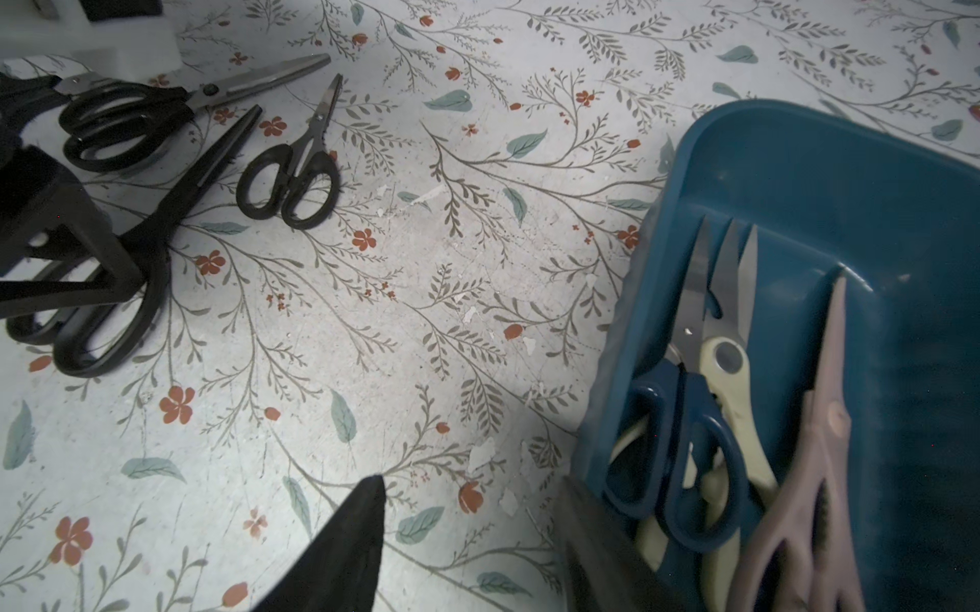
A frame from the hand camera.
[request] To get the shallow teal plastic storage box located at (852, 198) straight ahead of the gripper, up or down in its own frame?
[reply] It's up.
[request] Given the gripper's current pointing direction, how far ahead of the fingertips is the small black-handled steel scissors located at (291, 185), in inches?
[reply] Something like 6.2 in.
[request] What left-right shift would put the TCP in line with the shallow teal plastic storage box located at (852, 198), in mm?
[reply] From here, 190 mm right.
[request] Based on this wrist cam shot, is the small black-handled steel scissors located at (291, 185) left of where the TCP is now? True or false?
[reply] True
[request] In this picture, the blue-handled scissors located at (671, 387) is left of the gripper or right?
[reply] Easy: right.
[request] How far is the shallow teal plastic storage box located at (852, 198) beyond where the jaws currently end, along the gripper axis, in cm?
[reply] 11.6 cm in the pointing direction.
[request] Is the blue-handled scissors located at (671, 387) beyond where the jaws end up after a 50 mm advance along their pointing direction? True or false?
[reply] True
